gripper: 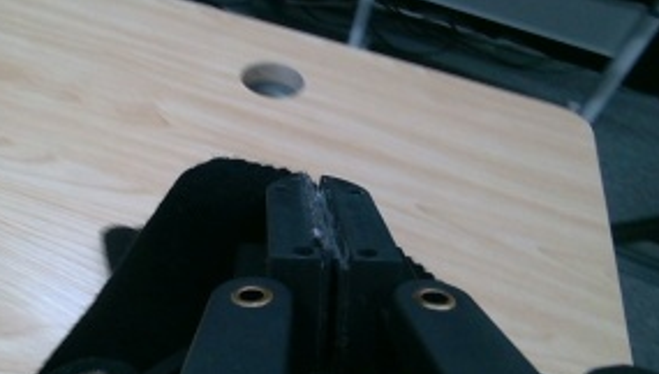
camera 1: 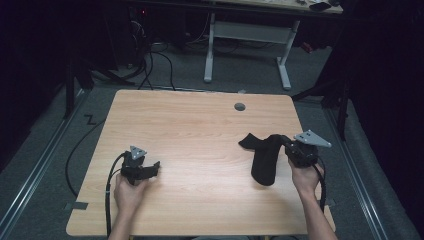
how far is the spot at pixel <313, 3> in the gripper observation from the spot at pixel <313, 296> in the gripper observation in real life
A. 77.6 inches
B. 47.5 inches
A. 77.6 inches
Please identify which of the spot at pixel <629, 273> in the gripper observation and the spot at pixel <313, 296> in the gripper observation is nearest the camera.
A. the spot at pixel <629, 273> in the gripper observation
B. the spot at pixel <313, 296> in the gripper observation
B. the spot at pixel <313, 296> in the gripper observation
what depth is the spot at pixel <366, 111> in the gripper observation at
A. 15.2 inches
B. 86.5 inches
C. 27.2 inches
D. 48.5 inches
A. 15.2 inches
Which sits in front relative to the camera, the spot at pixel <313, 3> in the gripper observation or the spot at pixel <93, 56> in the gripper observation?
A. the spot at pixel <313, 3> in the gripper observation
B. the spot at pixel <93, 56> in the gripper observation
B. the spot at pixel <93, 56> in the gripper observation
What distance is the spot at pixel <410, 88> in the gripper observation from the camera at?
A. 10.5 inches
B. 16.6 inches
B. 16.6 inches
